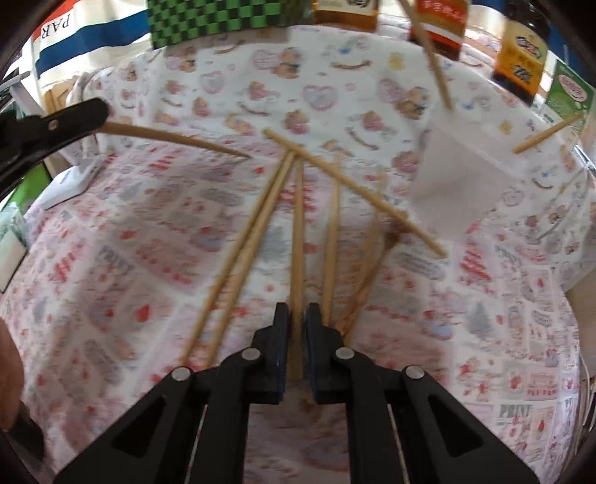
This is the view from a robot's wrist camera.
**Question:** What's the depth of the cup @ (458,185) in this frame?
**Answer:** 135 mm, roughly.

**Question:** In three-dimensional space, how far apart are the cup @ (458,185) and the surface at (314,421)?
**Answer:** Estimated: 182 mm.

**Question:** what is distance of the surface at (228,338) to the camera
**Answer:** Around 120 mm.

